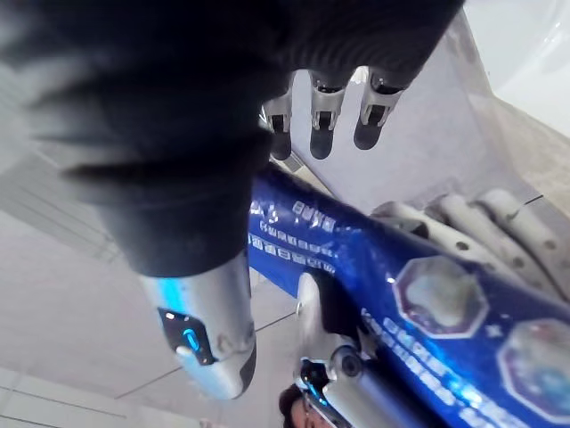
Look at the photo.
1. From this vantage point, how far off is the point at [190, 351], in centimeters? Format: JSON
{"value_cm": 6.8}
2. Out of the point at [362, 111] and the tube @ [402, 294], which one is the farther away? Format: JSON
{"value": "point at [362, 111]"}
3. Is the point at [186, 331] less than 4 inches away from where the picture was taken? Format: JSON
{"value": true}
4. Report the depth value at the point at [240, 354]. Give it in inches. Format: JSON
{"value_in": 2.9}
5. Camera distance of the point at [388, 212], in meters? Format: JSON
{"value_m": 0.110}
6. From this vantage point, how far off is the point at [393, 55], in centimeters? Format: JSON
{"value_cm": 6.7}
